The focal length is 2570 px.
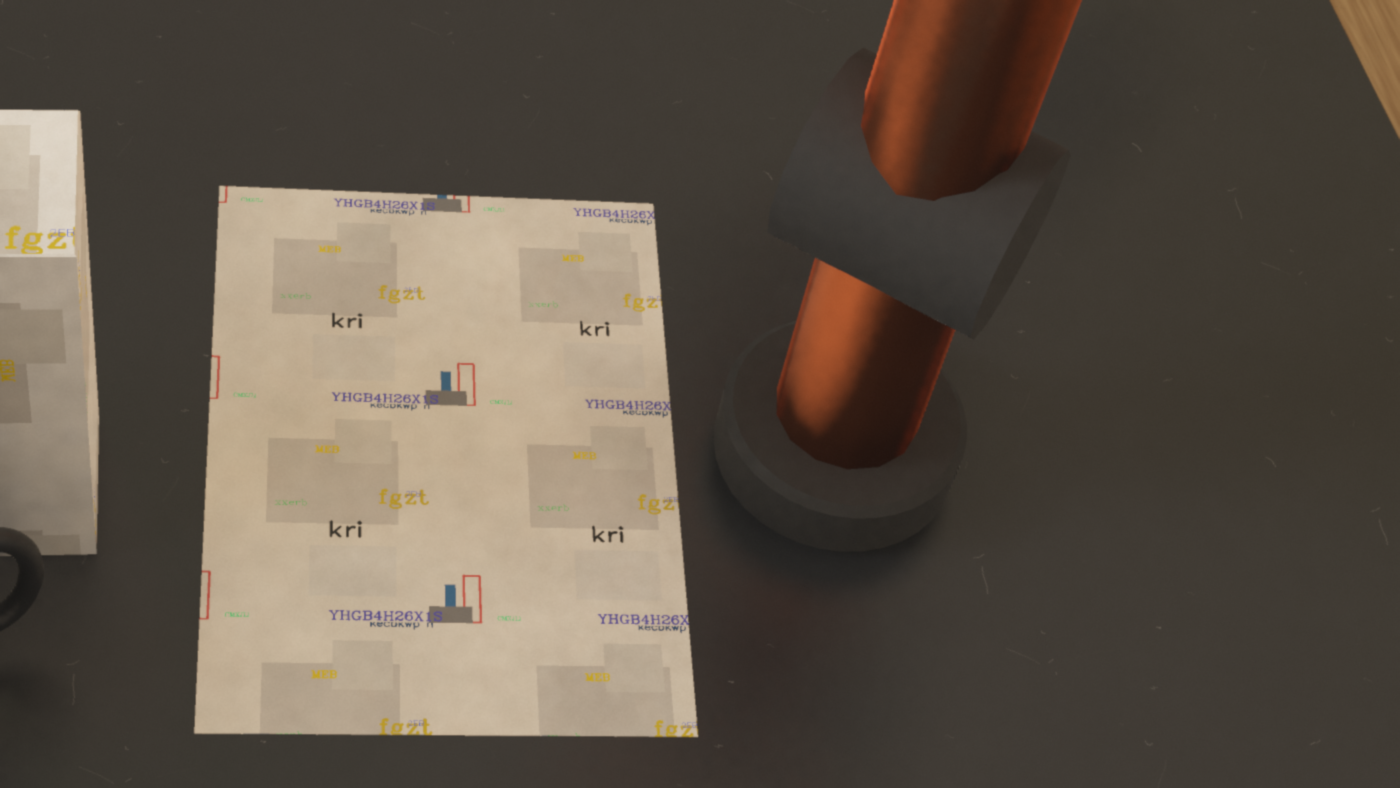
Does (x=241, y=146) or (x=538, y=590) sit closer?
(x=538, y=590)

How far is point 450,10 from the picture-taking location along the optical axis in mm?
1325

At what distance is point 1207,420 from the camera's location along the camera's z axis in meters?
1.238

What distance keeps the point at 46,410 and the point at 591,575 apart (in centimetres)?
25.2

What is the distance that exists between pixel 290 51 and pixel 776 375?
1.034 ft

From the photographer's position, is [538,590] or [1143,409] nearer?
[538,590]

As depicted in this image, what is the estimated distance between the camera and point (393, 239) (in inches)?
48.39

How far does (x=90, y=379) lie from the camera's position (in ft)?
3.463

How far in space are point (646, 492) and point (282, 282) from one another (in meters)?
0.201

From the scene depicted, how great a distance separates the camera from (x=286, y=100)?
1.272m

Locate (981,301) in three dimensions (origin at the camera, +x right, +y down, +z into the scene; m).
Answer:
(0.110, -0.036, 1.009)

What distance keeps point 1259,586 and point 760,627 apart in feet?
0.780

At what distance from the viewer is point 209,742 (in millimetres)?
1057

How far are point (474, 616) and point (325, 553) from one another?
0.071 meters

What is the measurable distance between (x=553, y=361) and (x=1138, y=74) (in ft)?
1.253

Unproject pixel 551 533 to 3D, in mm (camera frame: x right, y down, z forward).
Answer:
(-66, 62, 1143)

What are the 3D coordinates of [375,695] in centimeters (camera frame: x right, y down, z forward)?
(-13.6, 12.7, 108.1)

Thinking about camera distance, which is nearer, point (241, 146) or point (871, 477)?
point (871, 477)

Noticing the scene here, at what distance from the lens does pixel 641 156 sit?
1285 millimetres

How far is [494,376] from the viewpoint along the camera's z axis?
3.903ft

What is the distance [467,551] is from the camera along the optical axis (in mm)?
1130
